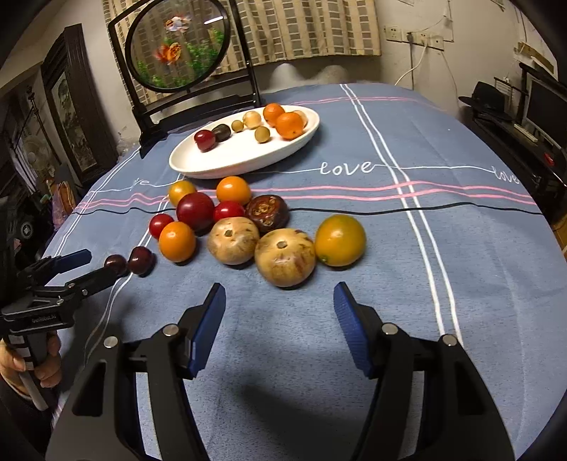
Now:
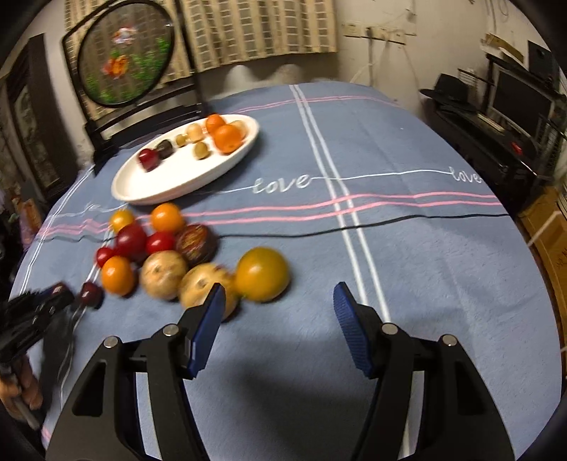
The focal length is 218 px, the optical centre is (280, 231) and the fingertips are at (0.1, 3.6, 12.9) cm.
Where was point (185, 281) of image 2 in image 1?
[261, 243]
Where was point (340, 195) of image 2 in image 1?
[401, 181]
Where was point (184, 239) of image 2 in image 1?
[256, 208]
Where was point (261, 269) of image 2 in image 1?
[343, 234]
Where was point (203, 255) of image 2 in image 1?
[275, 224]
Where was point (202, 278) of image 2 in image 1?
[281, 240]
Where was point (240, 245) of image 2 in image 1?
[313, 217]
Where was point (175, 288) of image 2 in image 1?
[250, 250]
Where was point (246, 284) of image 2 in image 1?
[328, 248]
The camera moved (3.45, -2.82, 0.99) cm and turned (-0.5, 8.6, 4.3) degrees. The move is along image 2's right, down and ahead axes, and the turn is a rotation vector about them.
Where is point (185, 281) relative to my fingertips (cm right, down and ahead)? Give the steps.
Same point in image 1: (261, 243)
Lens distortion: too large to triangulate
Estimated depth ≈ 14.8 cm
Right of the camera ≈ -7.1 cm
Down from the camera ≈ 3.7 cm
Offset = (right, down, depth) − fingertips = (-7.1, 3.7, 14.8) − (0.1, 3.6, 12.9) = (-7.2, 0.1, 1.9) cm
Between the fingers? no
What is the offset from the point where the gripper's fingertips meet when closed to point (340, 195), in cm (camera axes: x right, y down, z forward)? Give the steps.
Same point in image 1: (401, 181)
Lens distortion: too large to triangulate
Estimated depth ≈ 21.4 cm
Right of the camera ≈ 6.1 cm
Down from the camera ≈ -3.7 cm
Offset = (right, down, depth) − fingertips = (6.1, -3.7, 21.4) − (0.1, 3.6, 12.9) = (6.0, -7.3, 8.5) cm
Between the fingers? no
